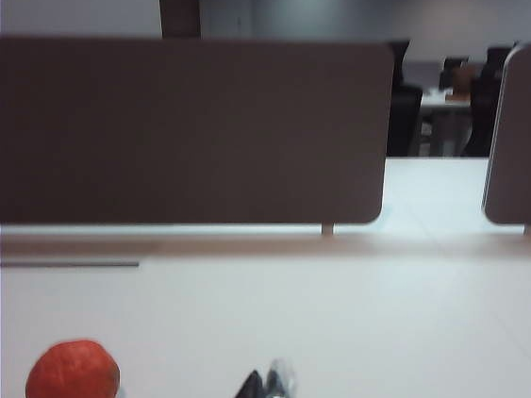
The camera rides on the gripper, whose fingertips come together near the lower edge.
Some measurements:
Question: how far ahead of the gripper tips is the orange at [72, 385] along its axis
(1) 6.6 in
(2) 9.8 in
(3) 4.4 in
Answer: (1)

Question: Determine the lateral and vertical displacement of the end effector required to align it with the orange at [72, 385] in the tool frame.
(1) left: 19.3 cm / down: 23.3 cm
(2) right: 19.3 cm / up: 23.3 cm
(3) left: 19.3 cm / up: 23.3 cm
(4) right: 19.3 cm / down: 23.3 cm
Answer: (1)

